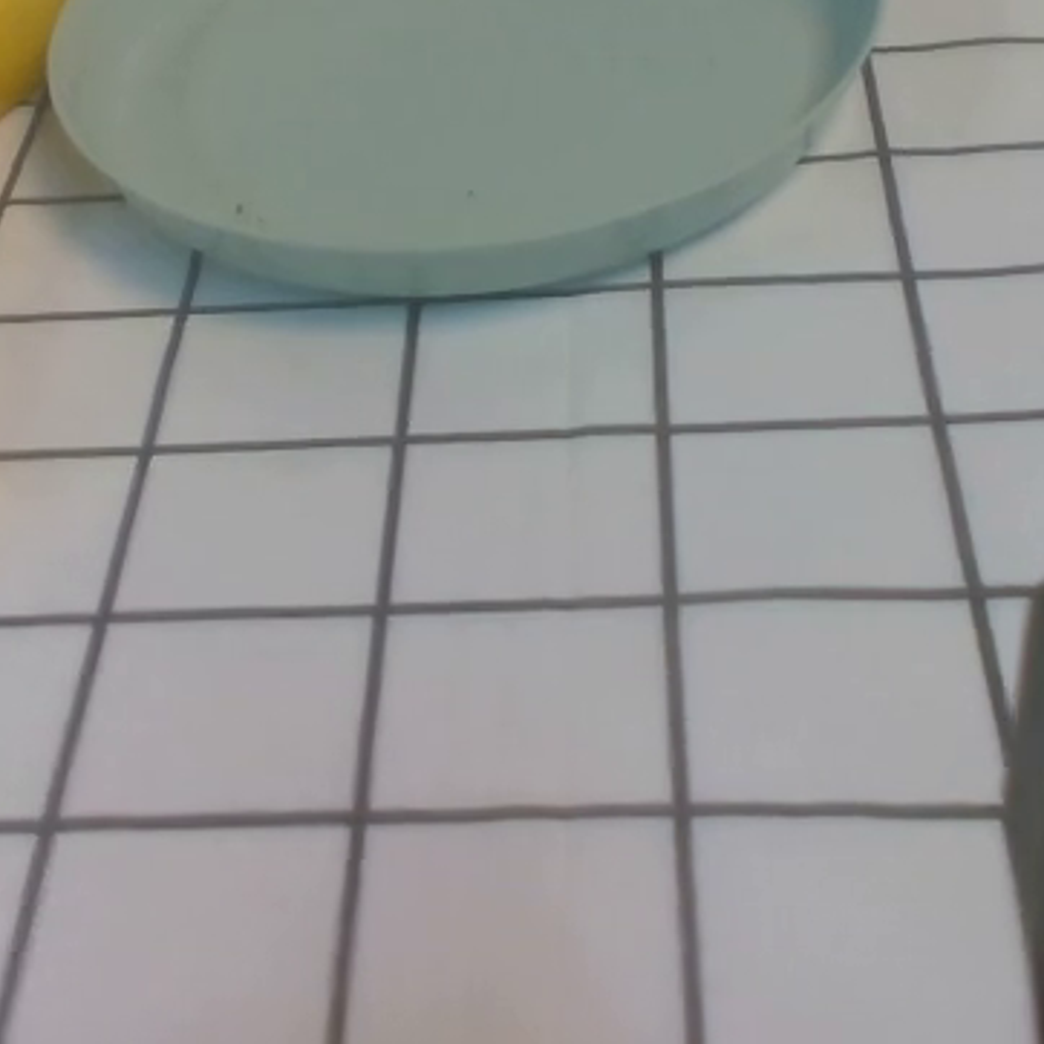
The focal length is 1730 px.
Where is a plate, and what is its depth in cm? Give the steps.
Location: (500, 47)
Endpoints: (54, 96), (876, 5)
Size in pixels = √((876 - 54)² + (96 - 5)²) = 827 px
True size ≈ 18.1 cm
Distance = focal length · true size / size in pixels = 1730 · 18.1 / 827 = 37.9 cm
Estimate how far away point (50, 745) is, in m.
0.277
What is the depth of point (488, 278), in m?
0.337
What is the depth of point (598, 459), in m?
0.312
